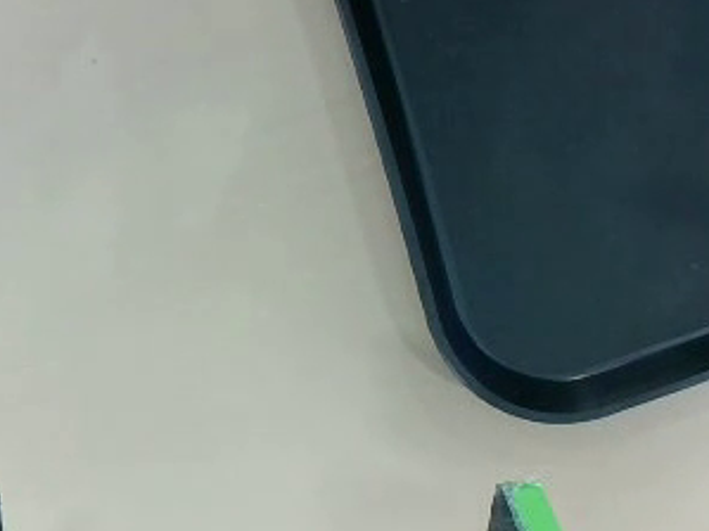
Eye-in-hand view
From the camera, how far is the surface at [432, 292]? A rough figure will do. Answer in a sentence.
From the lens, the surface at [432, 292] is about 318 millimetres away.
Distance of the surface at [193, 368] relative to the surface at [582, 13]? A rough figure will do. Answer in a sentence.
Going straight from the surface at [582, 13] to the surface at [193, 368] covers 204 millimetres.
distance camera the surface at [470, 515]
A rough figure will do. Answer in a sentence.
From where the picture was taken, the surface at [470, 515] is about 348 millimetres away.
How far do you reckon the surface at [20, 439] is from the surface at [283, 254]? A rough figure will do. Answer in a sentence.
The real-world distance between the surface at [20, 439] and the surface at [283, 254] is approximately 131 millimetres.
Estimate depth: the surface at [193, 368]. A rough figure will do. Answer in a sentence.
The surface at [193, 368] lies at roughly 327 millimetres from the camera.
